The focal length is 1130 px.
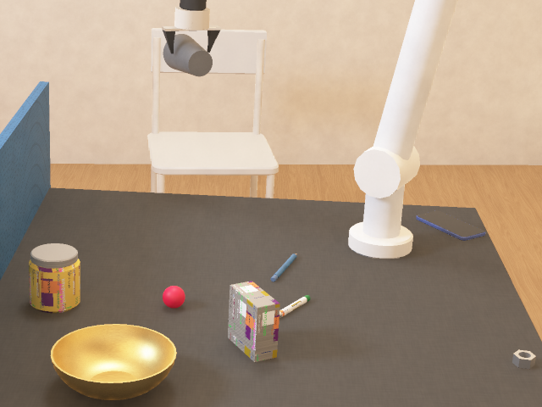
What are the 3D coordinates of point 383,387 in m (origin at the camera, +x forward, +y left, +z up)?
(1.784, -0.177, -0.290)

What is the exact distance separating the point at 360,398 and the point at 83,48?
3602 mm

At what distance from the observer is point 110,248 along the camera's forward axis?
225.0cm

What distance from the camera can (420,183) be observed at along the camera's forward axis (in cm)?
524.6

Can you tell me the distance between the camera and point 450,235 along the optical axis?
7.929 feet

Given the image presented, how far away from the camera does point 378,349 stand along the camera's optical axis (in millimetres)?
1905

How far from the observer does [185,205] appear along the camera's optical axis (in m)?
2.50

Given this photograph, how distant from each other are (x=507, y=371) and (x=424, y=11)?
68.5 cm

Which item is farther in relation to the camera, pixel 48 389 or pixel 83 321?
pixel 83 321

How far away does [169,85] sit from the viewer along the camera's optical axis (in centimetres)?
518.6

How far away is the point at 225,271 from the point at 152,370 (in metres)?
0.43

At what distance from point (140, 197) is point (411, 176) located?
634mm

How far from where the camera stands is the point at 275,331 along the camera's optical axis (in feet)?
6.04

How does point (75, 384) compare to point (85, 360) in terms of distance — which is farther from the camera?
point (85, 360)

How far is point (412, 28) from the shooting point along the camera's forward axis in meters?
2.13

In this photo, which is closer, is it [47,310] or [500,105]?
[47,310]

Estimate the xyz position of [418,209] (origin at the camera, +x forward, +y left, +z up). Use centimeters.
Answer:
(255.4, -33.3, -1.4)
